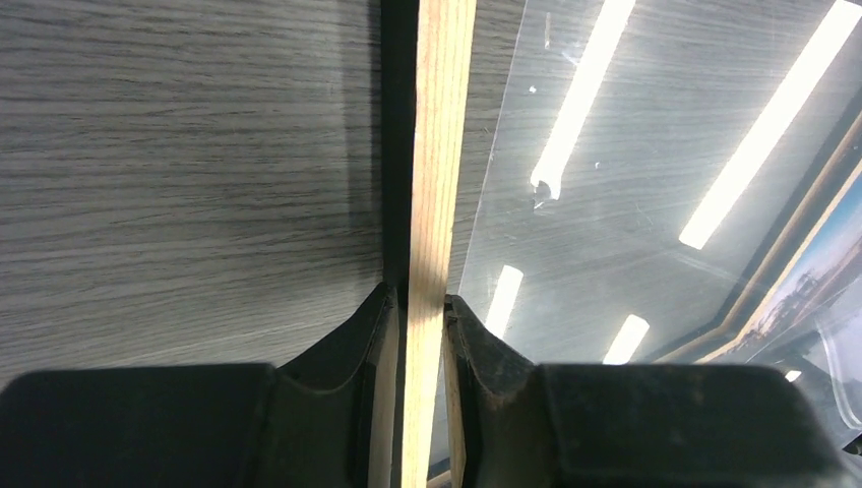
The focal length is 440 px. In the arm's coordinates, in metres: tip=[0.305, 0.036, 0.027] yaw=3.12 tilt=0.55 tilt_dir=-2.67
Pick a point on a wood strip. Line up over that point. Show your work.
Wood strip: pixel (444, 43)
Where the gripper would land: (421, 298)
Error right in the picture ≈ 0.010 m
Error up in the picture ≈ 0.079 m
Picture right, in the arm's axes = (cos(yaw), sin(yaw)) = (cos(3.12), sin(3.12)) = (-1.000, 0.022)
Picture up, in the arm's axes = (-sin(yaw), cos(yaw)) = (-0.022, -1.000)
Move = error right * picture right + error up * picture up = 0.010 * (-1.000, 0.022) + 0.079 * (-0.022, -1.000) = (-0.012, -0.079) m
Goal = tip + move = (0.305, 0.036) + (-0.012, -0.079) = (0.293, -0.043) m
Length of the move = sqrt((-0.012)^2 + (-0.079)^2) = 0.080 m
Lined up before moving (within 0.02 m)? 0.080 >= 0.02, so no
